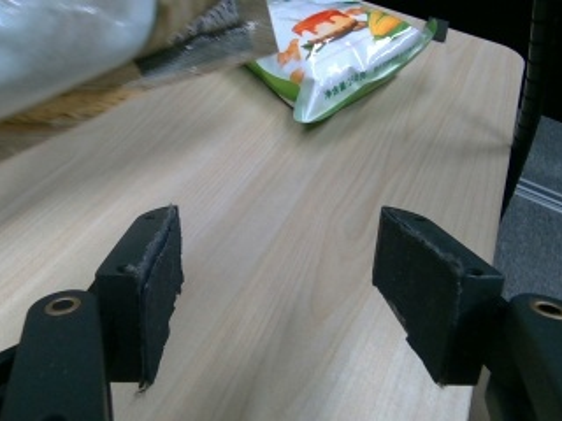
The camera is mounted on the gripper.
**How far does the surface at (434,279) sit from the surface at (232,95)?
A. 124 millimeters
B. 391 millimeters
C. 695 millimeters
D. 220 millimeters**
D.

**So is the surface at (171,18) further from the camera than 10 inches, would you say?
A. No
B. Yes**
A.

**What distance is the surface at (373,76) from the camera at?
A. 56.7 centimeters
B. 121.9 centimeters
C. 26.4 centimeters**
C.

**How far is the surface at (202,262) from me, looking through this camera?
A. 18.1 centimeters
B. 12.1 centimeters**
A.

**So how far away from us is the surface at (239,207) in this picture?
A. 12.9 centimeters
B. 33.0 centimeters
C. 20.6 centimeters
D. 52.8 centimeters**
C.

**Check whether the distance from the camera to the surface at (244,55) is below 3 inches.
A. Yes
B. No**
B.

